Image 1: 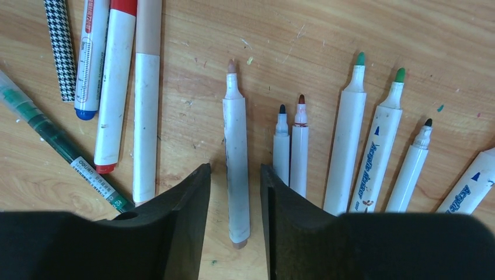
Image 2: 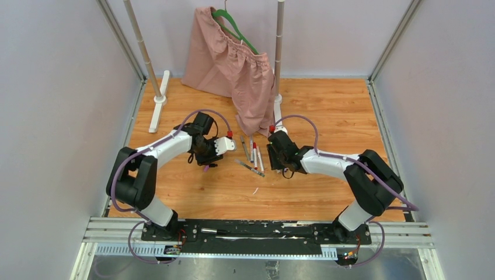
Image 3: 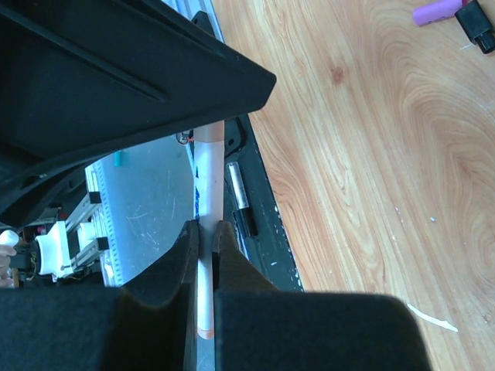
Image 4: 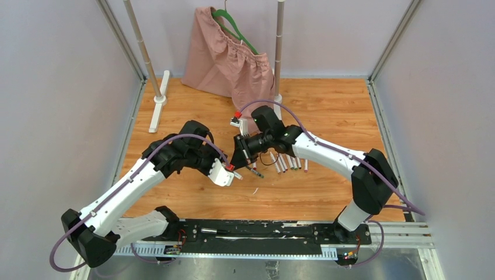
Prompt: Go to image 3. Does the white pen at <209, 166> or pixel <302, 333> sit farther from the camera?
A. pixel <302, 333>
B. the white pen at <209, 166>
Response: B.

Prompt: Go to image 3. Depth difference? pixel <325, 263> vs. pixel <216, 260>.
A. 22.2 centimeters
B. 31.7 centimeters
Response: A.

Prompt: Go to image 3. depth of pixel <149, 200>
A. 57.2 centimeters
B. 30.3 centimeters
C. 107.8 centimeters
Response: A.

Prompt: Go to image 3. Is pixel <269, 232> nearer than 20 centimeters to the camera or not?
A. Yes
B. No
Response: B.

